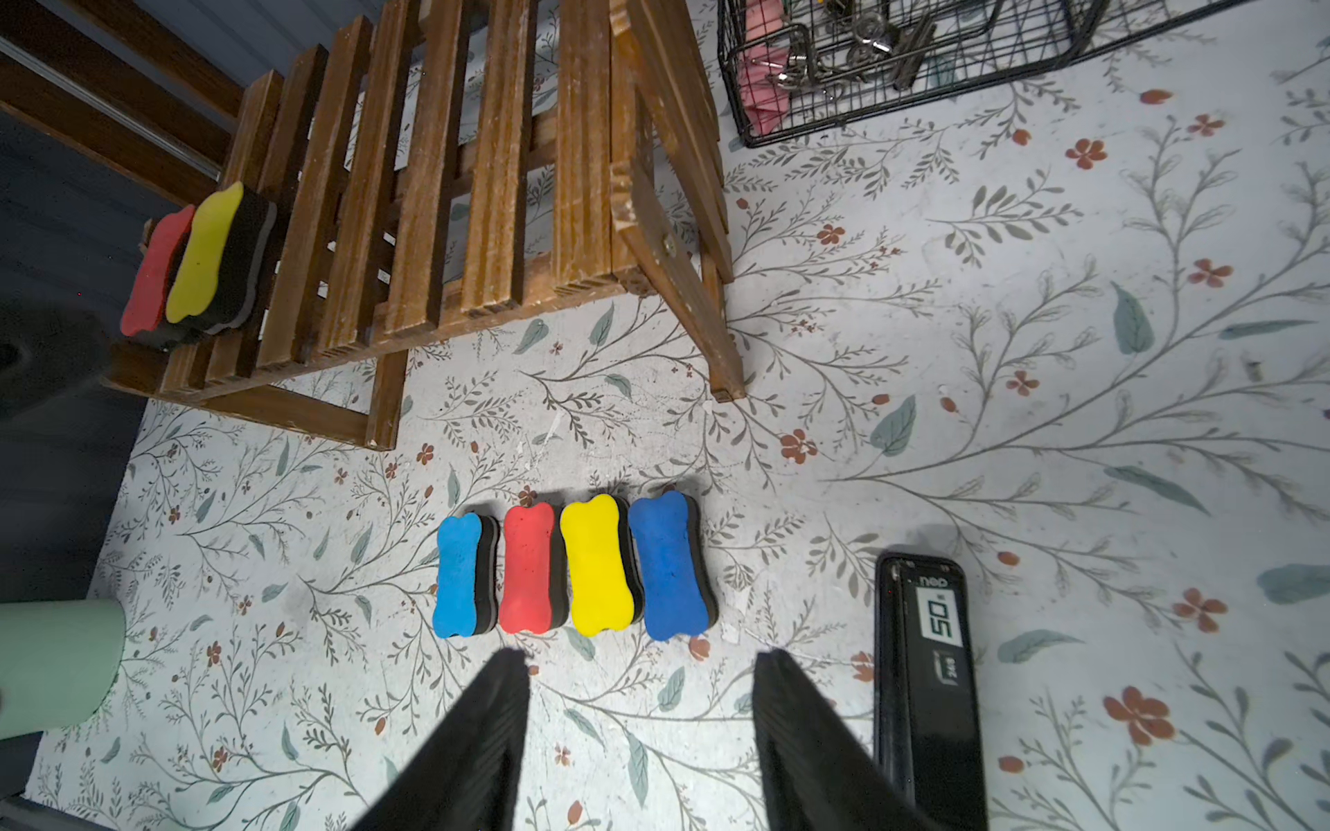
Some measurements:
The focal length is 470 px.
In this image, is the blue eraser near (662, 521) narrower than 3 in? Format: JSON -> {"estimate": true}
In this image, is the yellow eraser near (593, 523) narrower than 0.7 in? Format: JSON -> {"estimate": false}
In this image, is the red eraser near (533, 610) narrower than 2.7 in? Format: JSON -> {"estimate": true}
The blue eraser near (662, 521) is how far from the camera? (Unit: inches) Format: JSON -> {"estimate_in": 10.3}
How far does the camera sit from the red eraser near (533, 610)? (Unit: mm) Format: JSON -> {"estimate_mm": 277}
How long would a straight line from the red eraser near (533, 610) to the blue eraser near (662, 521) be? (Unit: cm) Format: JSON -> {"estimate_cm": 9.4}
